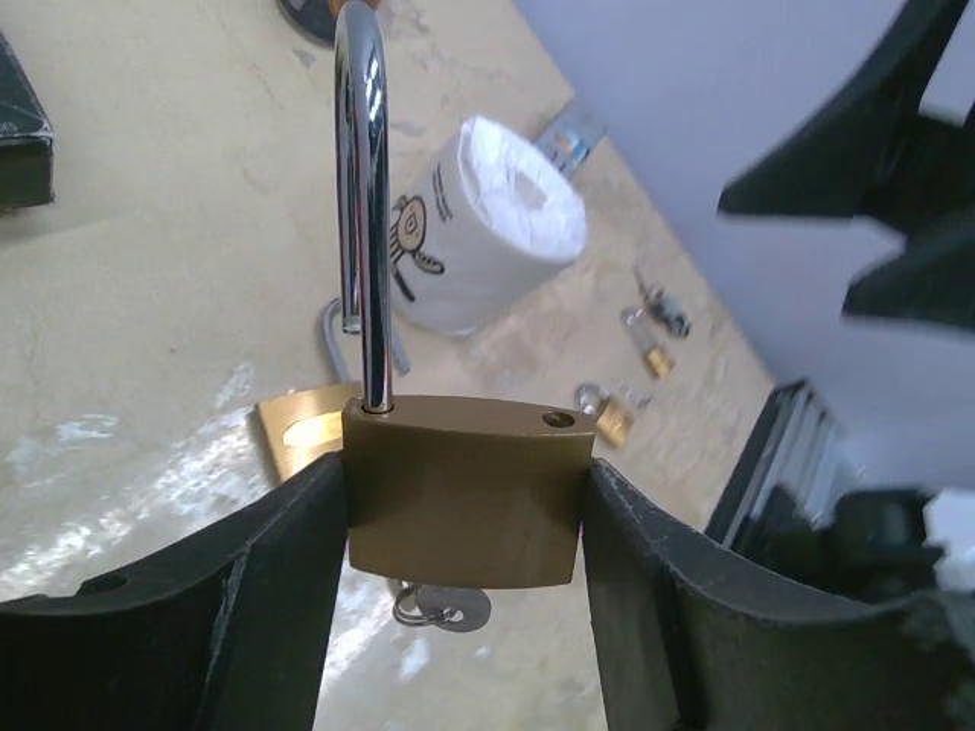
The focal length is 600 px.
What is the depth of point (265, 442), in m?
0.332
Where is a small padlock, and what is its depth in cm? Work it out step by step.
Position in the image: (614, 419)
Edge pixels: (578, 386), (627, 435)
Span in the image = sqrt((627 - 578)^2 + (435 - 386)^2) = 69 px
Actual span: about 5.8 cm
Distance from the camera = focal length * actual span / span in the image = 600 * 5.8 / 69 = 50.4 cm
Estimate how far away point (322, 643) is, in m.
0.116
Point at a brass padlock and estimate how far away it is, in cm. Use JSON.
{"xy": [465, 488], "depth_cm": 13.2}
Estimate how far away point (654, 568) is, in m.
0.080
